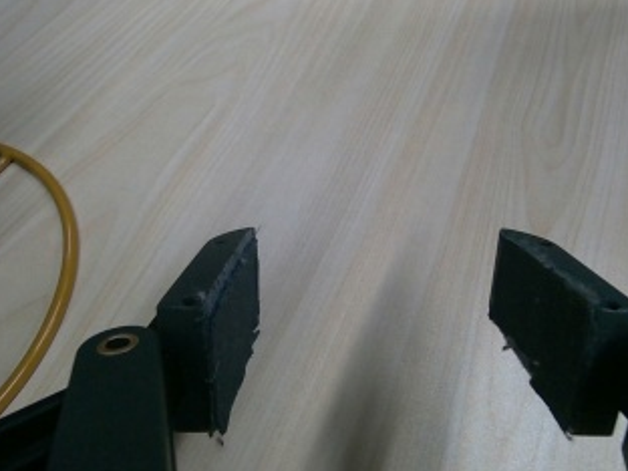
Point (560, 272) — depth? ~78 mm
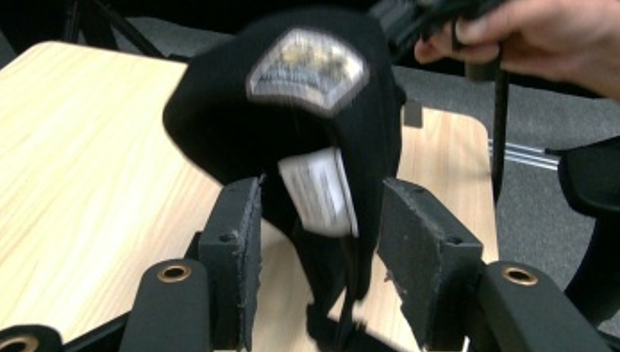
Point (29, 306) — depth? ~282 mm
